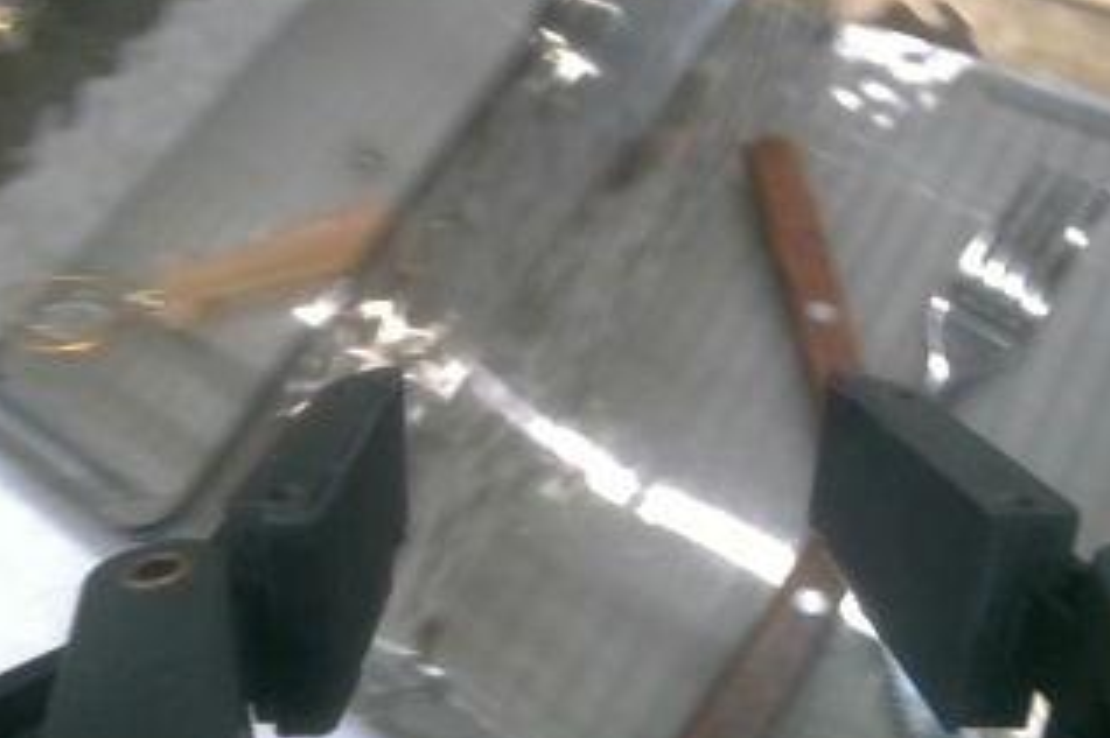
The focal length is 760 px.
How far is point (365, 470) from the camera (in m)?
0.083
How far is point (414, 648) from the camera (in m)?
0.199
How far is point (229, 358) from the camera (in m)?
0.241
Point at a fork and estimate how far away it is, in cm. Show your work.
Pixel: (992, 306)
Endpoints: (961, 253), (1048, 311)
Apparent size = √((1048 − 961)² + (311 − 253)²) = 105 px
Actual size ≈ 2.9 cm
Depth = focal length × actual size ÷ apparent size = 760 × 2.9 ÷ 105 = 21.0 cm
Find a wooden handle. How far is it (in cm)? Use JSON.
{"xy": [309, 253], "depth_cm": 23.6}
